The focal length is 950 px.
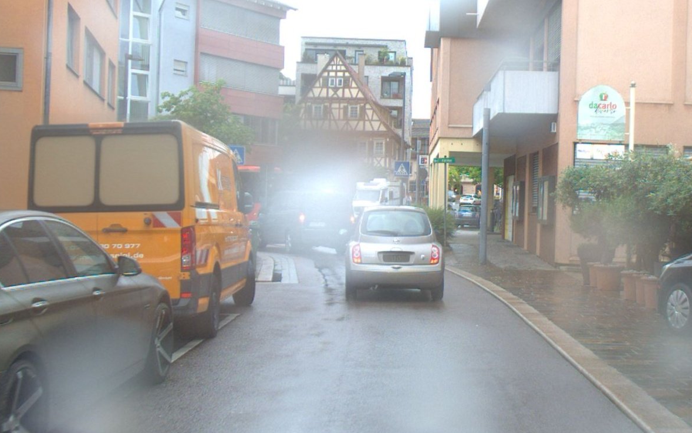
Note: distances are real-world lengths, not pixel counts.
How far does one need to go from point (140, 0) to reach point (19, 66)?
37460mm

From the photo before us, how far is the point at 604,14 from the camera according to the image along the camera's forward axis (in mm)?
23073

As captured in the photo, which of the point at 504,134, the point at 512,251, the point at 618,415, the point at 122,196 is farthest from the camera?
the point at 504,134

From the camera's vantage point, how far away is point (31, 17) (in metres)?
18.3

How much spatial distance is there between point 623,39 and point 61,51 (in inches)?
517

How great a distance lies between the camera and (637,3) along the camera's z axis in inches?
907

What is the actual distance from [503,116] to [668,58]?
4.39 m

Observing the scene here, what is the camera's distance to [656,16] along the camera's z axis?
23005 mm

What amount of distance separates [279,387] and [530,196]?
869 inches

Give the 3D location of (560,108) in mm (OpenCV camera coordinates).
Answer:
(5386, -2585, 23366)

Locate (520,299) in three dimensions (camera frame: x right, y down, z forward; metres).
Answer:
(2.82, 1.27, 15.14)

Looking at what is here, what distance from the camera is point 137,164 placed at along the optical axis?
32.7 feet

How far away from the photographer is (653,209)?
45.1 feet

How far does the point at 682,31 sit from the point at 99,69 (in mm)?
16142

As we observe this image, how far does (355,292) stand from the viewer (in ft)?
50.1

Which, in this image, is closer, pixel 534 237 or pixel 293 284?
pixel 293 284

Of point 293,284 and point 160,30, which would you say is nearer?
point 293,284

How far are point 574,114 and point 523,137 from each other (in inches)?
312

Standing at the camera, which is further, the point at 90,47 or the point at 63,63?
the point at 90,47

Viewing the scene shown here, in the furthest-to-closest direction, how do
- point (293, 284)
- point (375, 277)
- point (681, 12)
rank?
point (681, 12), point (293, 284), point (375, 277)

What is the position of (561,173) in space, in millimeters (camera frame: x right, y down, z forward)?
(5357, -1033, 23220)

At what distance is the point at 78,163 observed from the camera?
9978mm

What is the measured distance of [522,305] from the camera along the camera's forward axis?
14.2 metres
